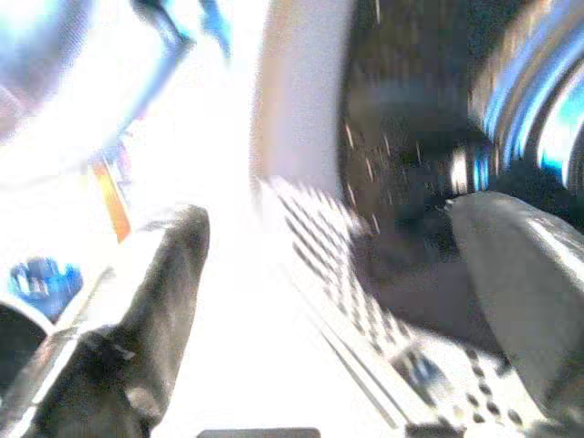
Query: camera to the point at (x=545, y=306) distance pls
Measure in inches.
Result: 2.7
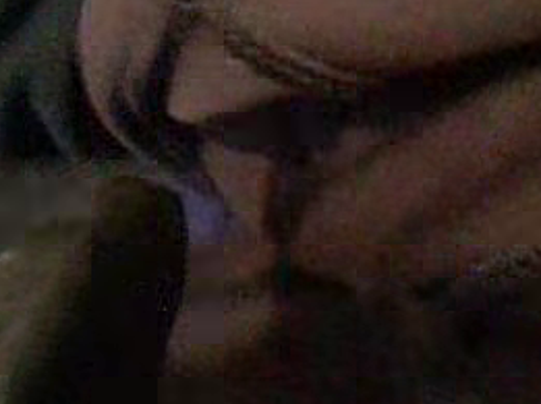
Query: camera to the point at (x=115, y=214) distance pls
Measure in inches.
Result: 3.3
